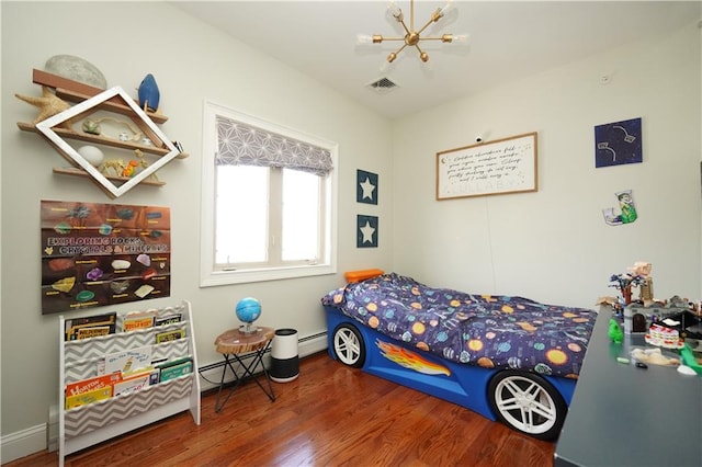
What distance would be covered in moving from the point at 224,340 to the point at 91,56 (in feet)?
6.31

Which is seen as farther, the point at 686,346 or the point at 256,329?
the point at 256,329

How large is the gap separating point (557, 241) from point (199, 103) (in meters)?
3.21

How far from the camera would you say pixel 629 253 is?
2318 millimetres

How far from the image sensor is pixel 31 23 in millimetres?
1532

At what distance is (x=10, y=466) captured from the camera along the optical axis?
56.9 inches

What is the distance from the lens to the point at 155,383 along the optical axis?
171cm

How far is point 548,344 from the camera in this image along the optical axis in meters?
1.66

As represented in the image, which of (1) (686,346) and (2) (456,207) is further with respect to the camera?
(2) (456,207)

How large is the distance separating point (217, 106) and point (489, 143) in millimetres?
2589

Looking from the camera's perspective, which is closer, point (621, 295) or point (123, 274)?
point (621, 295)

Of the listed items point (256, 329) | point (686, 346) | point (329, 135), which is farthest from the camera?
point (329, 135)

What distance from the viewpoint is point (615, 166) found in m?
2.38

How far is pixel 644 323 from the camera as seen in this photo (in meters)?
1.14

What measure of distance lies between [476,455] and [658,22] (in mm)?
3193

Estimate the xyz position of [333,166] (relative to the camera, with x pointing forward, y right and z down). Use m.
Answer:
(3.09, -0.18, -0.72)

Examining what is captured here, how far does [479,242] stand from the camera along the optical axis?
10.2 feet

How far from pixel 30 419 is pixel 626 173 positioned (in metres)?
4.28

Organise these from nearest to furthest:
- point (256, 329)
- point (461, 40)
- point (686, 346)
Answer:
point (686, 346) → point (461, 40) → point (256, 329)

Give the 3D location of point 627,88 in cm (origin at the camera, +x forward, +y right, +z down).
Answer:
(235, 224, -118)

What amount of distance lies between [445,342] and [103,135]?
2.49m

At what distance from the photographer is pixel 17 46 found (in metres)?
1.50

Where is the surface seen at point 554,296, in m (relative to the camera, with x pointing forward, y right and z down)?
(2.63, 1.85, 0.57)
